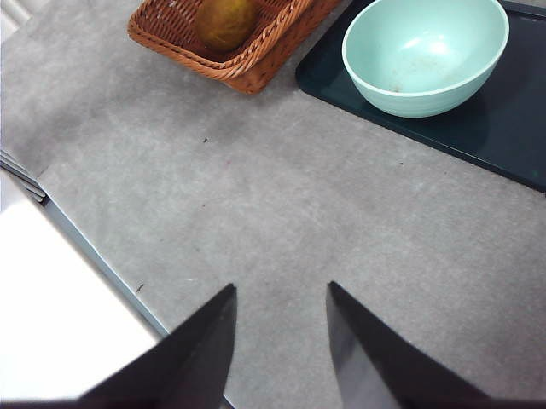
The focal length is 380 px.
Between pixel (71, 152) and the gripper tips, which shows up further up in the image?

Pixel (71, 152).

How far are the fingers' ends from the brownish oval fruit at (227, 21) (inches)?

14.0 inches.

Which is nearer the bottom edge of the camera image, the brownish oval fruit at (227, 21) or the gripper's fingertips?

The gripper's fingertips.

